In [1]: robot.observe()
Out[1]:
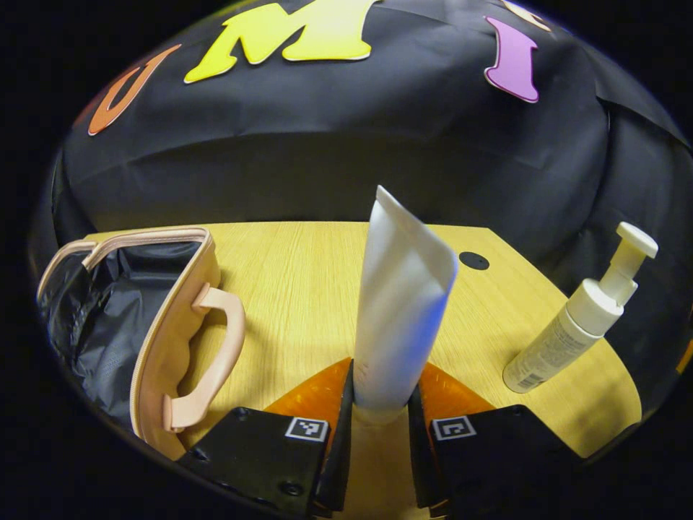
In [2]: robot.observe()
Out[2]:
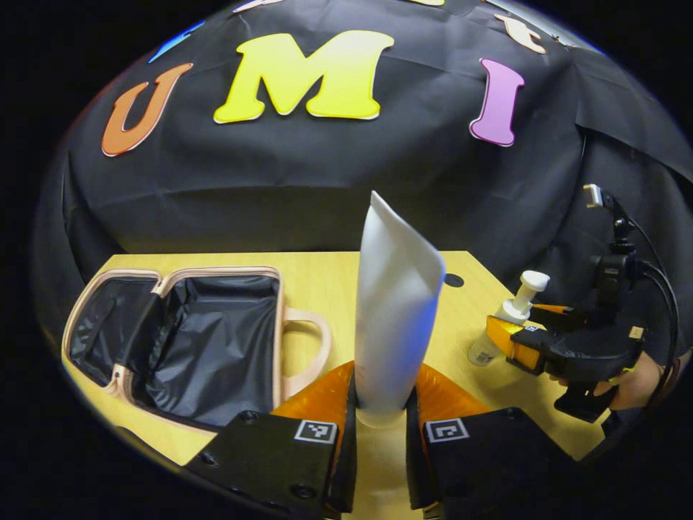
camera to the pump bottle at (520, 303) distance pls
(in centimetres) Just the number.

21.3

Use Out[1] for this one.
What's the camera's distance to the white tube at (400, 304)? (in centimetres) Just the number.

7.1

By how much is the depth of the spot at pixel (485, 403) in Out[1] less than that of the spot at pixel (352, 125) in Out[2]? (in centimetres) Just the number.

32.0

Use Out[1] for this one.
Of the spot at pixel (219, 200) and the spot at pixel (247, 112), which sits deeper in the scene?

spot at pixel (219, 200)

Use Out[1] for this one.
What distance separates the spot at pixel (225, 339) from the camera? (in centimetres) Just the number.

13.3

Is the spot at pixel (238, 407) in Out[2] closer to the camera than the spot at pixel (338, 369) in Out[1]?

no

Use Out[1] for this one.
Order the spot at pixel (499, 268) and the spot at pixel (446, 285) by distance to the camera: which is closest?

spot at pixel (446, 285)

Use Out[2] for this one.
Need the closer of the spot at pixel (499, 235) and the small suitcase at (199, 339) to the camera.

small suitcase at (199, 339)

